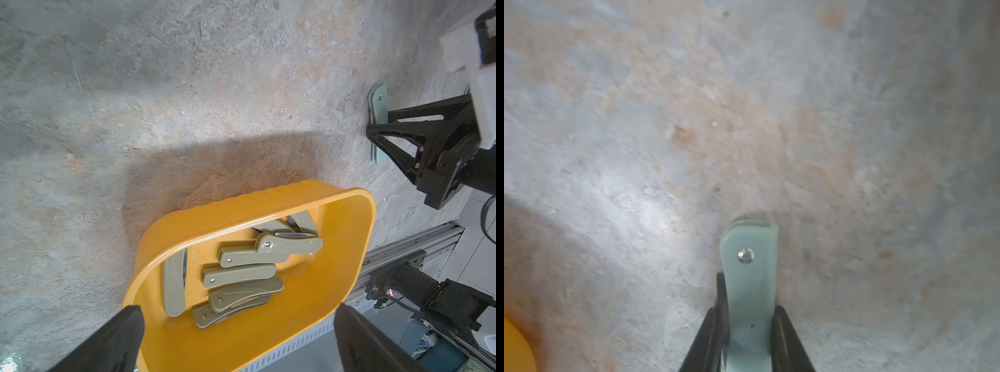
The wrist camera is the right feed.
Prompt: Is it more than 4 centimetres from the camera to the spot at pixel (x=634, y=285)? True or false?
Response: true

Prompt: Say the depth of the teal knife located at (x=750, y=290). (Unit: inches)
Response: The camera is 3.2 inches from the teal knife located at (x=750, y=290).

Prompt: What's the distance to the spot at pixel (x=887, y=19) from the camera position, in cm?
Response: I'd estimate 7.1 centimetres.

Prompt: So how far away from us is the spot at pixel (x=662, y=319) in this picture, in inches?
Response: 3.8 inches, roughly.

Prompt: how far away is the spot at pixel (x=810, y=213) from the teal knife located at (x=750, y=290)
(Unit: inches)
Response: My estimate is 1.5 inches.

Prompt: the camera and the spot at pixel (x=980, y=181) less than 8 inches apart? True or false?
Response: true

